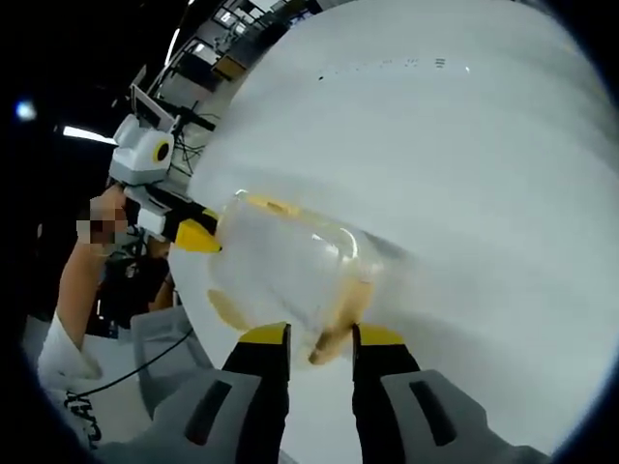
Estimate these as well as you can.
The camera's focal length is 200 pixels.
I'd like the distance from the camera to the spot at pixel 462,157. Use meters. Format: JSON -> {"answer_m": 0.144}
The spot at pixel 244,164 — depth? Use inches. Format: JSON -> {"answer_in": 14.5}
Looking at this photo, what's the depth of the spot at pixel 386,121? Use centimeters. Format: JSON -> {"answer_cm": 20.0}
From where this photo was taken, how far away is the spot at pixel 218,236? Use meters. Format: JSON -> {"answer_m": 0.215}
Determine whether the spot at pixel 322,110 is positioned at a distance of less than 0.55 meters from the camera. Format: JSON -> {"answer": true}
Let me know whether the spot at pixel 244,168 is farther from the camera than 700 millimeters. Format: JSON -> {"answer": false}
